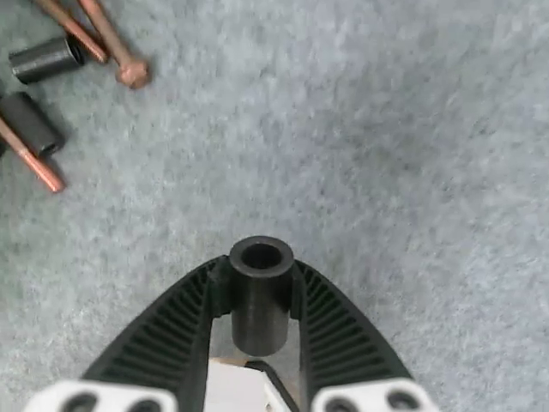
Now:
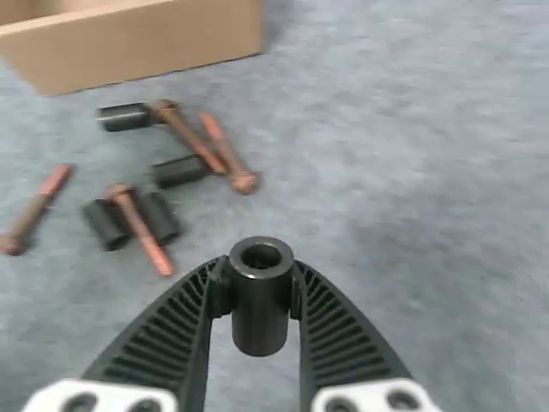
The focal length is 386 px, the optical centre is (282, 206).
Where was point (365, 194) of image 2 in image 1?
[279, 82]
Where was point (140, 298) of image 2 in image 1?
[32, 216]
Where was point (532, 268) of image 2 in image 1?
[444, 157]
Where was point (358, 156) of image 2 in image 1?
[271, 32]
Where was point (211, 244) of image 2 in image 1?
[104, 150]
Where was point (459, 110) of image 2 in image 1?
out of view
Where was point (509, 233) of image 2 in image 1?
[427, 121]
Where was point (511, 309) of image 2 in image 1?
[419, 199]
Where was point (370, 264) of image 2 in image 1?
[284, 163]
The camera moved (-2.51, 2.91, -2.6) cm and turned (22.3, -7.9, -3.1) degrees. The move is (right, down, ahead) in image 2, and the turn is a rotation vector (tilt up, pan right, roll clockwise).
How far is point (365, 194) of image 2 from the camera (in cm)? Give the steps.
Same point in image 1: (279, 82)
Lens distortion: small
Without the rotation = (279, 82) rotated by (-22.3, 7.9, 3.1) degrees = (335, 238)
Disparity in y = 238 − 194 = 44 px
Pixels from centre = 238 − 206 = 32 px
Depth = (focal length × move down − pixels from centre × move ahead) / disparity = (386 × 2.91 − 32 × (-2.6)) / 44 = (1123.26 − (-83.2)) / 44 = 1206.46 / 44 = 27.4 cm
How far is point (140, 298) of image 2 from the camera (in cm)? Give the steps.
Same point in image 1: (32, 216)
Lens distortion: small
Without the rotation = (32, 216) rotated by (-22.3, 7.9, 3.1) degrees = (82, 356)
Disparity in x = 82 − 140 = -58 px
Pixels from centre = 82 − 282 = -200 px
Depth = (focal length × move right − pixels from centre × move ahead) / disparity = (386 × (-2.51) − (-200) × (-2.6)) / (-58) = (-968.86 − 520) / (-58) = -1488.86 / (-58) = 25.7 cm
